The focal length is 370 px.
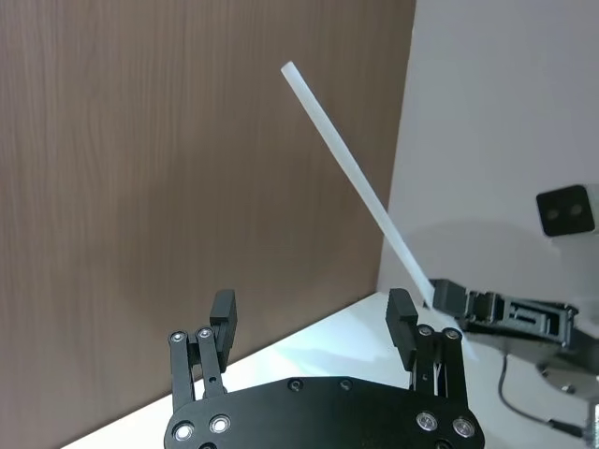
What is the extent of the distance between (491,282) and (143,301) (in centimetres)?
67.3

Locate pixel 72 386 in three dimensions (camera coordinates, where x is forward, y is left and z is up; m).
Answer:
(0.397, 0.246, -0.175)

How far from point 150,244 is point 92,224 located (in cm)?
7.2

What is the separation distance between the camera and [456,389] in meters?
0.137

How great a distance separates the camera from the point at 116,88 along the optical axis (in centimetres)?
36.7

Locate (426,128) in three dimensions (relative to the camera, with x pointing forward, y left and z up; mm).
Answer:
(812, -282, 216)

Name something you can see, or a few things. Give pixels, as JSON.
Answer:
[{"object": "straw", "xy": [356, 182]}]

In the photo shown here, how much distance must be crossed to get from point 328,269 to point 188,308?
1.094 feet

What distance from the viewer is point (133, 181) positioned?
0.401m

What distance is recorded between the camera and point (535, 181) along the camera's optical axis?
0.684m

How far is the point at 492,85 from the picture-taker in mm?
711

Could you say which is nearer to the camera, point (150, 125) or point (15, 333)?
point (15, 333)

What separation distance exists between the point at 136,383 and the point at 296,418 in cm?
41.5

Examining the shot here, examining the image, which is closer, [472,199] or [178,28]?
[178,28]

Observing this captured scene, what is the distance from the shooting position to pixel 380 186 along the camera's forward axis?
0.852 metres

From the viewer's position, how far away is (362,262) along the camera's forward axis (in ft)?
2.858

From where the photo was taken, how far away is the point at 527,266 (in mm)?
714

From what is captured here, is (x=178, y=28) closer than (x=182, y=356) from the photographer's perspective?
No
